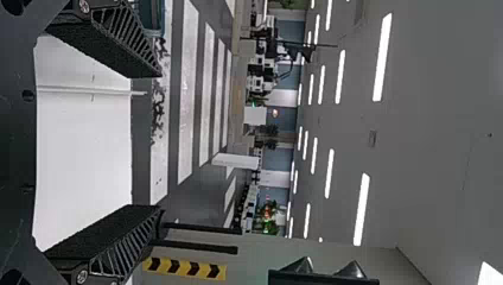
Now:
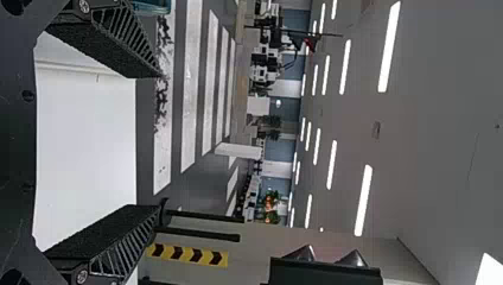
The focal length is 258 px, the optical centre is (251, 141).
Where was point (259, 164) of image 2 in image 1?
[256, 174]
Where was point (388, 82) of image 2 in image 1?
[383, 92]
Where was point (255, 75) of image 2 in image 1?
[252, 85]
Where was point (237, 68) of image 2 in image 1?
[234, 78]
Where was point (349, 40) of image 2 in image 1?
[343, 51]
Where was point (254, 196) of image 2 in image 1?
[252, 206]
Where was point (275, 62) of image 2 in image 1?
[271, 72]
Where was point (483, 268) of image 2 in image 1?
[482, 278]
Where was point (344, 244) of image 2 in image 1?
[343, 254]
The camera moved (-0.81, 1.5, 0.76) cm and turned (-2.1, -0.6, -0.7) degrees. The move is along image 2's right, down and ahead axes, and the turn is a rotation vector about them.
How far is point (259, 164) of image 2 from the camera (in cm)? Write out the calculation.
In image 1: (256, 174)
Lens distortion: small
With the camera's turn undone = (256, 174) rotated by (2.1, 0.6, 0.7) degrees = (258, 165)
Disparity in x = 258 − 259 = -1 px, too small to triangulate
Estimated depth ≈ 1408.2 cm
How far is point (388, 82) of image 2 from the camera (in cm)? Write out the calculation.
In image 1: (383, 92)
Lens distortion: small
With the camera's turn undone = (383, 92) rotated by (2.1, 0.6, 0.7) degrees = (388, 83)
Disparity in y = 83 − 82 = 1 px, too small to triangulate
Estimated depth ≈ 369.2 cm
